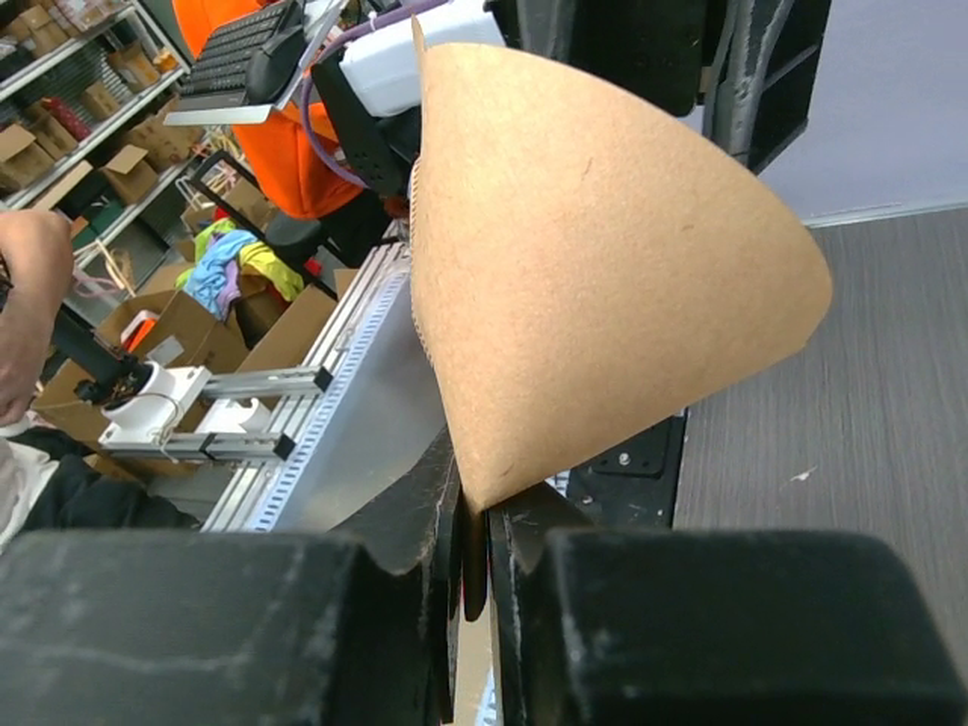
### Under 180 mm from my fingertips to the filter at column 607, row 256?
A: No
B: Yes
B

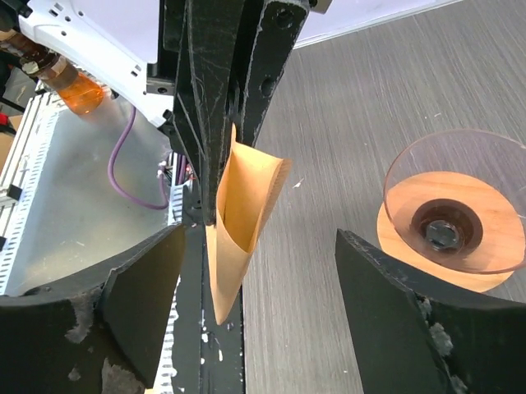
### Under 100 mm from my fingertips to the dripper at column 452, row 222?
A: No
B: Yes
A

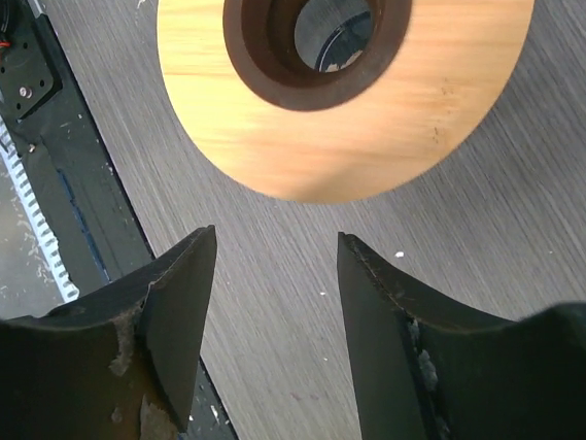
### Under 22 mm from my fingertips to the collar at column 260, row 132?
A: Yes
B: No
B

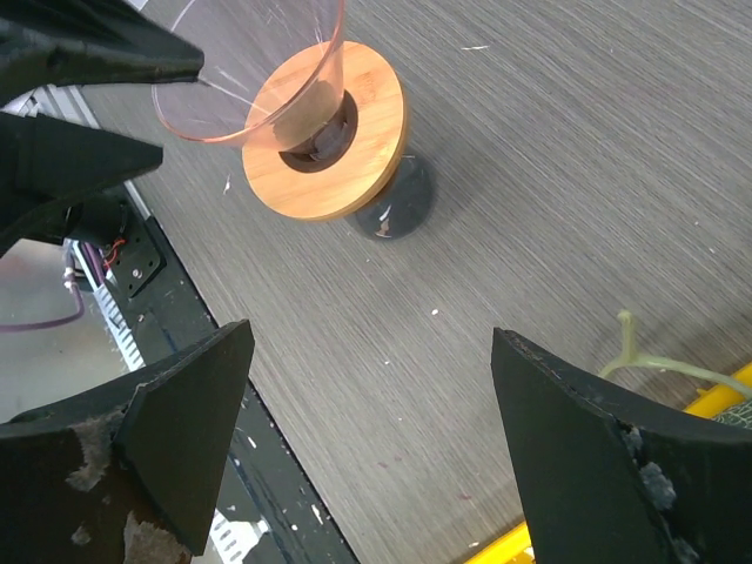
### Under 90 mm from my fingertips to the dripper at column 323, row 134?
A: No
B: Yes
A

